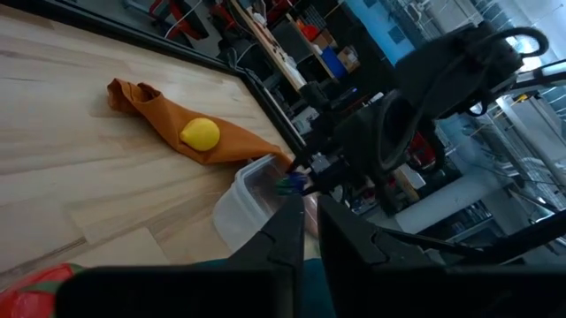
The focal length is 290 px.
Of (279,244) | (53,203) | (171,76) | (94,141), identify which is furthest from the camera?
(171,76)

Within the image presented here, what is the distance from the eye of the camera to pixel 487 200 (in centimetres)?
444.3

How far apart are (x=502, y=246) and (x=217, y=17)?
149.14 inches

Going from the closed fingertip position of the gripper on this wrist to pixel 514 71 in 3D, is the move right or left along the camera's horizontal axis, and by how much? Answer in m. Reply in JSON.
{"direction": "right", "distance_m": 0.220}

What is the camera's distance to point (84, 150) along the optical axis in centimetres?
25.1

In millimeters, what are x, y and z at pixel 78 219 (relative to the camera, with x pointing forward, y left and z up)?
(212, 154, -43)

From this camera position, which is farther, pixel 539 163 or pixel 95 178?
pixel 539 163

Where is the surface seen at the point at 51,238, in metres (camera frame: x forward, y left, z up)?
(0.191, 0.157, -0.051)

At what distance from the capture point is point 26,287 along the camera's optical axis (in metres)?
0.134

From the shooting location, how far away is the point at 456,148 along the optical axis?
4.461 metres

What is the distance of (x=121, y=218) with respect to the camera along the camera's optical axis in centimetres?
24.2

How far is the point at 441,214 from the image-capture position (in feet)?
15.134

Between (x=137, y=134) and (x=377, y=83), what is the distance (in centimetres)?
458.3

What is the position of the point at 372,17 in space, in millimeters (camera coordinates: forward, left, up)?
(4368, -1350, 2222)

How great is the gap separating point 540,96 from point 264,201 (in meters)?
4.481

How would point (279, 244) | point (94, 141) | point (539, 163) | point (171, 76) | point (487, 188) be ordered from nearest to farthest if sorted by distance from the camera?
point (279, 244) → point (94, 141) → point (171, 76) → point (539, 163) → point (487, 188)

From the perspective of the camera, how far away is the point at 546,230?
59.5 centimetres

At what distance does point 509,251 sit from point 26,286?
31.87 inches

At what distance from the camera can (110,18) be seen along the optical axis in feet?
1.269

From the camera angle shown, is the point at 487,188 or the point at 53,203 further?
the point at 487,188

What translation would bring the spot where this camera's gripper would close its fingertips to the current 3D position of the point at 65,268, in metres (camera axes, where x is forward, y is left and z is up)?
(0.047, 0.132, -0.040)

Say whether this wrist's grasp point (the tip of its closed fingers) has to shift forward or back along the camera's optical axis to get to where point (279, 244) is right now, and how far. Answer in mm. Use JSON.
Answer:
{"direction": "back", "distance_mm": 42}

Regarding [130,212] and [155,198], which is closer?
[130,212]

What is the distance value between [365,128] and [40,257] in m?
0.275

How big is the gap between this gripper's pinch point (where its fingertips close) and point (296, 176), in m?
0.259

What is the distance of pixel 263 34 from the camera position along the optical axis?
2.348 m
